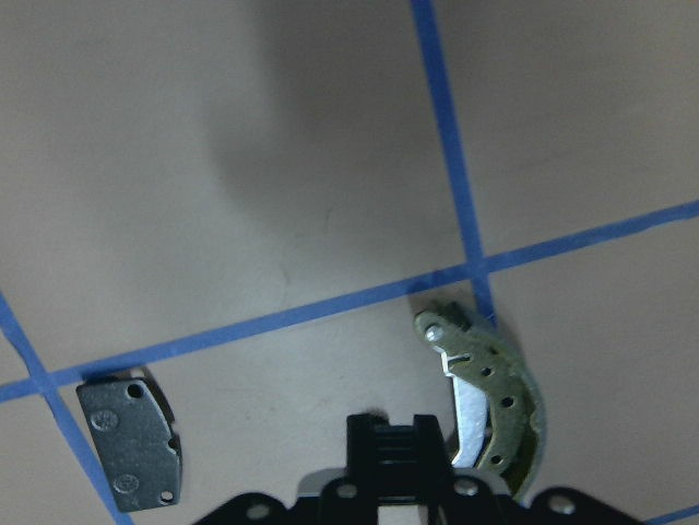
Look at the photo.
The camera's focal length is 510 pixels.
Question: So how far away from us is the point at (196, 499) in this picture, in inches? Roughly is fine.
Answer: Somewhere near 12 in.

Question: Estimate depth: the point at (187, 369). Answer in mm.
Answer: About 280 mm from the camera.

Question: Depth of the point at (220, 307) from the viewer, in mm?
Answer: It's 269 mm away.

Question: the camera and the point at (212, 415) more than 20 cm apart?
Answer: yep

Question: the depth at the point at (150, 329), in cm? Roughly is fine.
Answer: The point at (150, 329) sits about 27 cm away.

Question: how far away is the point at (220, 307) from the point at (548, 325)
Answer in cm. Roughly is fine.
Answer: Roughly 19 cm.

